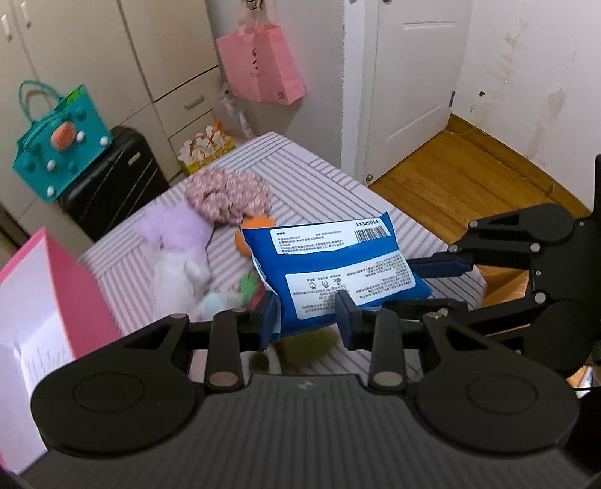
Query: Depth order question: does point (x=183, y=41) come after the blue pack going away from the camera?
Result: Yes.
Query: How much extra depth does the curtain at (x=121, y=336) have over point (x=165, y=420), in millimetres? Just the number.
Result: Curtain not visible.
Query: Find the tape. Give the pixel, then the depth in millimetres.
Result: Not in the image.
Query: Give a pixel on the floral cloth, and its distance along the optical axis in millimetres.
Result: (x=229, y=199), 300 mm
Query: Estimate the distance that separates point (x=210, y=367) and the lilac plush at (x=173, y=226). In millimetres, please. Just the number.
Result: 265
